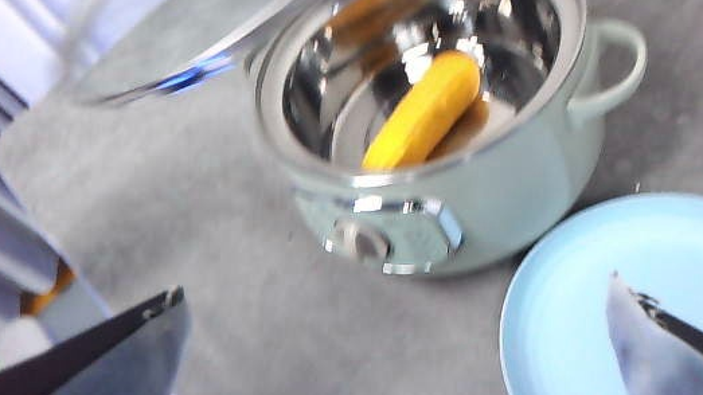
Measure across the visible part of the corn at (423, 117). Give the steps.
Actual span ≈ 4.1 cm
Opposite edges: (402, 100), (445, 134)
Apparent span = √((445 − 402)² + (134 − 100)²) = 55 px
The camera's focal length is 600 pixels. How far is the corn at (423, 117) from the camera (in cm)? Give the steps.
Distance from the camera = focal length × actual span / apparent span = 600 × 4.1 / 55 = 44.7 cm
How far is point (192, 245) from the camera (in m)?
0.571
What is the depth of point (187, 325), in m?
0.128
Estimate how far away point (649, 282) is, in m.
0.411
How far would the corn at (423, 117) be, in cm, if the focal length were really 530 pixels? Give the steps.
Distance from the camera = focal length × actual span / apparent span = 530 × 4.1 / 55 = 39.5 cm
